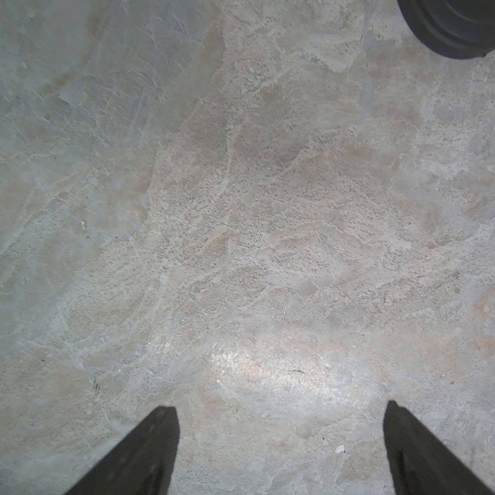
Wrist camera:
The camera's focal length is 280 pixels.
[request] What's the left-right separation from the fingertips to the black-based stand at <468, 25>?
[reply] right by 0.125m
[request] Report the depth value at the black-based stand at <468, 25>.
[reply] about 0.186m
